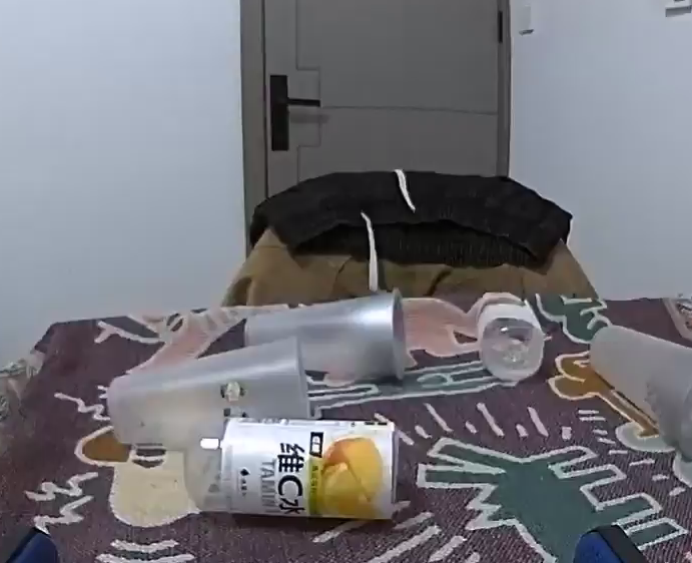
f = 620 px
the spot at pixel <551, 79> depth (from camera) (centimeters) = 175
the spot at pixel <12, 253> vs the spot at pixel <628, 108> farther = spot at pixel <12, 253>
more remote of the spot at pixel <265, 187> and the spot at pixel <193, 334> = spot at pixel <265, 187>
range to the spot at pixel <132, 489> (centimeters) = 40
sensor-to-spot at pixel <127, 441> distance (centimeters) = 45
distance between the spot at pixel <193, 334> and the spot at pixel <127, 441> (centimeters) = 21
